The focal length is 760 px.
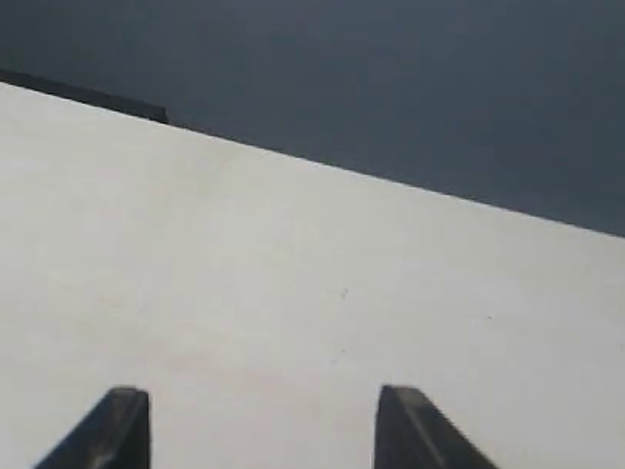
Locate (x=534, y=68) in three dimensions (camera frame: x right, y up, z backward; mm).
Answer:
(192, 144, -679)

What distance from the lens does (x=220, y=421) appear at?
0.29 m

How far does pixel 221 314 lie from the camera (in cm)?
33.4

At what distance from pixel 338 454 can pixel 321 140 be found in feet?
1.88

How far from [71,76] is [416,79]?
0.45 metres

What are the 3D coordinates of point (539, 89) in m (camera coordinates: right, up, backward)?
(0.198, 0.128, -0.687)

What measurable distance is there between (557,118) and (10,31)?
0.67m

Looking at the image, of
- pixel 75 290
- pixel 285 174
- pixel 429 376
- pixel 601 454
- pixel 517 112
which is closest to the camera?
pixel 601 454

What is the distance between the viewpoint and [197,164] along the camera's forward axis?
17.02 inches

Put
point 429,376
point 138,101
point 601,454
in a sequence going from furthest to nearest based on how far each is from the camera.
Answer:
point 138,101 → point 429,376 → point 601,454

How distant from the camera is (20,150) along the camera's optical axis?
43.7cm

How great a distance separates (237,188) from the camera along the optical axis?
0.41 m

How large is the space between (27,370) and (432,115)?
20.79 inches

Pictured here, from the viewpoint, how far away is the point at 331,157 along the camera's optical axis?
0.83 m

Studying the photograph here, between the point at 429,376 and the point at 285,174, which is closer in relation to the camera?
the point at 429,376

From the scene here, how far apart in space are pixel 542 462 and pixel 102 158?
0.932 ft

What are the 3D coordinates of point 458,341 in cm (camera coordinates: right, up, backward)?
(6.2, -4.5, -32.8)

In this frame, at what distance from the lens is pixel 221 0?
0.78 metres

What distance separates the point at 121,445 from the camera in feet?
0.31

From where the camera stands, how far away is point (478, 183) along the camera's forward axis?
30.16 inches

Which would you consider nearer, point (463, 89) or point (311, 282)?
point (311, 282)

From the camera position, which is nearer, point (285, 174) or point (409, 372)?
point (409, 372)

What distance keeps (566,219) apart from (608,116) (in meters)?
0.11
